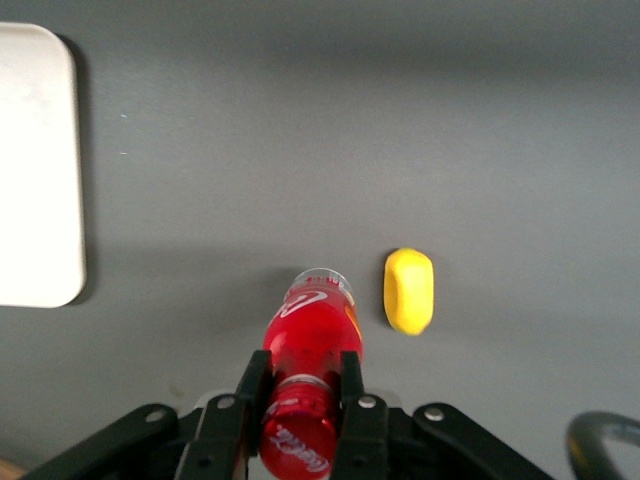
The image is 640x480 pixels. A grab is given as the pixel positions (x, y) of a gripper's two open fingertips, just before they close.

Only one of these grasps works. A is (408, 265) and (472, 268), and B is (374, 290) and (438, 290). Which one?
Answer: B

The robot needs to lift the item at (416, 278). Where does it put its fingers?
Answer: [[374, 288], [438, 287]]

